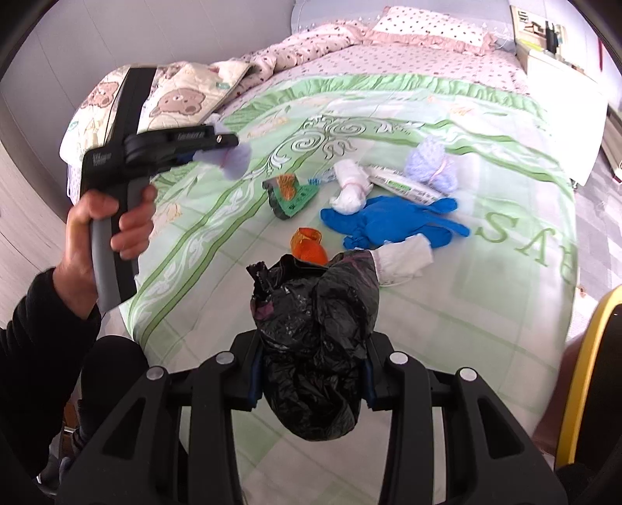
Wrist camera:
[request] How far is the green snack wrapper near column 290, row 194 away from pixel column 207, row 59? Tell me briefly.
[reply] Somewhere around 74.7 inches.
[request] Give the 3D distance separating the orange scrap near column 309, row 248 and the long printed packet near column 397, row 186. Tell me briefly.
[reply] Somewhere around 5.7 inches.
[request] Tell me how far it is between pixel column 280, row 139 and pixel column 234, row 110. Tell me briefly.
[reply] Close to 17.0 inches.
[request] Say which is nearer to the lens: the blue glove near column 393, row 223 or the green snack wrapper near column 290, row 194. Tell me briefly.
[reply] Going with the blue glove.
